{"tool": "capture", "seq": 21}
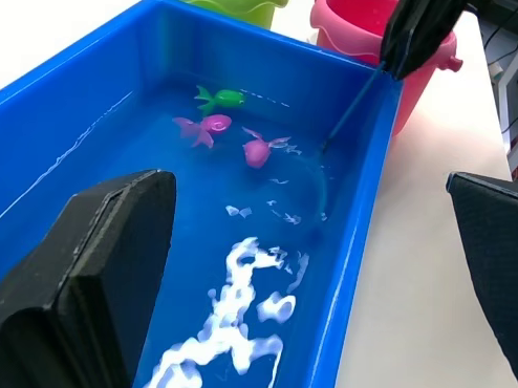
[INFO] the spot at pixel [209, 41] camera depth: 28.9 centimeters
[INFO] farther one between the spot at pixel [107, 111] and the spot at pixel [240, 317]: the spot at pixel [107, 111]
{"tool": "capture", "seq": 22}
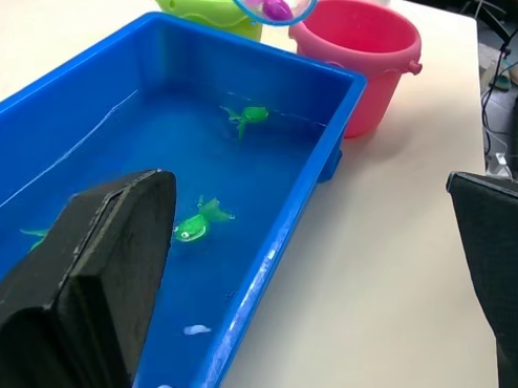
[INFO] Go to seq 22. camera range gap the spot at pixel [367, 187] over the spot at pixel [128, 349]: 24.4 centimeters
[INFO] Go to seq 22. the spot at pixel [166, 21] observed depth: 32.0 centimeters
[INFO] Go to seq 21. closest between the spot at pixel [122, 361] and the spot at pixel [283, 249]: the spot at pixel [122, 361]
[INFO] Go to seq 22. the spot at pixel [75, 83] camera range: 26.2 centimeters
